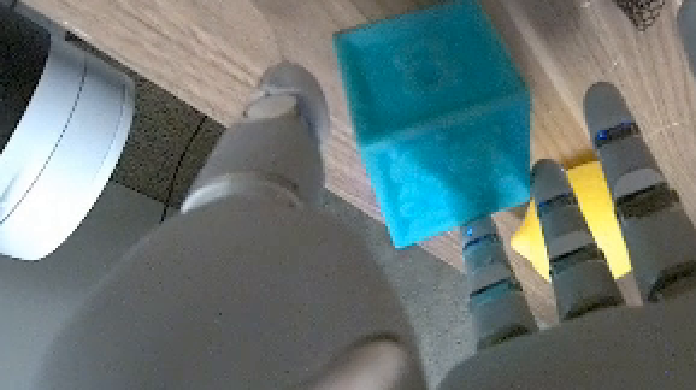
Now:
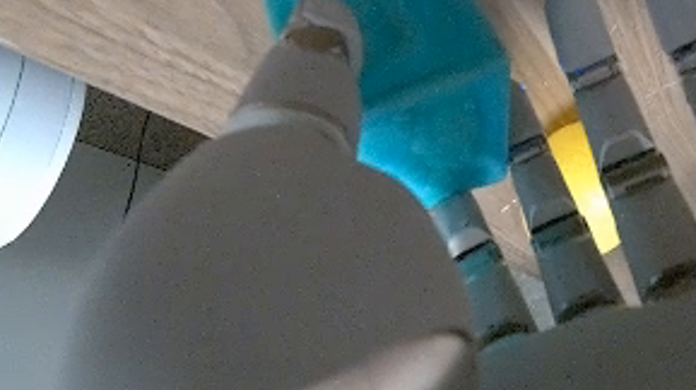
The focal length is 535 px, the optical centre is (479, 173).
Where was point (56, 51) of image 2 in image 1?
[120, 44]
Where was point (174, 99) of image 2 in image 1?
[215, 98]
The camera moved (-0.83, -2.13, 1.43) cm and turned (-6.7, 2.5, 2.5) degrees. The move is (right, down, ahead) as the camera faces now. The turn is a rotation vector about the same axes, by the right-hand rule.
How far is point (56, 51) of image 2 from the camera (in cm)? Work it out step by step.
Same point in image 1: (120, 44)
Lens distortion: small, but non-square pixels can throw off triangulation
Depth ~ 14.4 cm
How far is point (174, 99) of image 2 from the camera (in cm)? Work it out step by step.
Same point in image 1: (215, 98)
Lens distortion: small
Without the rotation = (215, 98) rotated by (6.7, -2.5, -2.5) degrees = (174, 43)
Shift in y = 43 - 99 = -56 px
Pixels from centre = 43 - 173 = -130 px
Depth = (focal length * move down - pixels from centre * move ahead) / shift = (535 * (-2.13) - (-130) * 1.43) / (-56) = (-1139.55 - (-185.9)) / (-56) = -953.65 / (-56) = 17.0 cm
